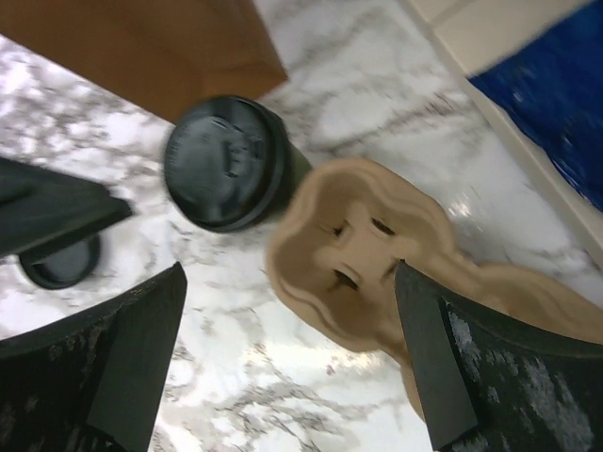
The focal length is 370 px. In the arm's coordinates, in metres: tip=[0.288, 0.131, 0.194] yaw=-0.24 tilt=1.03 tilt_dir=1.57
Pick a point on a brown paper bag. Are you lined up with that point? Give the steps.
Brown paper bag: pixel (166, 56)
Going straight down, the gripper lands at: (358, 273)
Error right in the picture ≈ -0.128 m
Error up in the picture ≈ 0.162 m
Picture right, in the arm's axes = (cos(yaw), sin(yaw)) = (cos(-0.24), sin(-0.24)) = (0.971, -0.238)
Picture up, in the arm's axes = (-sin(yaw), cos(yaw)) = (0.238, 0.971)
Move = error right · picture right + error up · picture up = -0.128 · (0.971, -0.238) + 0.162 · (0.238, 0.971) = (-0.086, 0.188) m
Target = tip + move = (0.288, 0.131) + (-0.086, 0.188) = (0.202, 0.319) m
Distance to move = √((-0.086)² + 0.188²) = 0.207 m
Lined up (within 0.02 m)? 0.207 ≥ 0.02, so no
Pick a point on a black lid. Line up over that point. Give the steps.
Black lid: pixel (227, 165)
Going straight down, the gripper lands at: (358, 273)
Error right in the picture ≈ -0.063 m
Error up in the picture ≈ 0.067 m
Picture right, in the arm's axes = (cos(yaw), sin(yaw)) = (cos(-0.24), sin(-0.24)) = (0.971, -0.238)
Picture up, in the arm's axes = (-sin(yaw), cos(yaw)) = (0.238, 0.971)
Move = error right · picture right + error up · picture up = -0.063 · (0.971, -0.238) + 0.067 · (0.238, 0.971) = (-0.045, 0.080) m
Target = tip + move = (0.288, 0.131) + (-0.045, 0.080) = (0.243, 0.211) m
Distance to move = √((-0.045)² + 0.080²) = 0.092 m
Lined up already (within 0.02 m)? 0.092 ≥ 0.02, so no
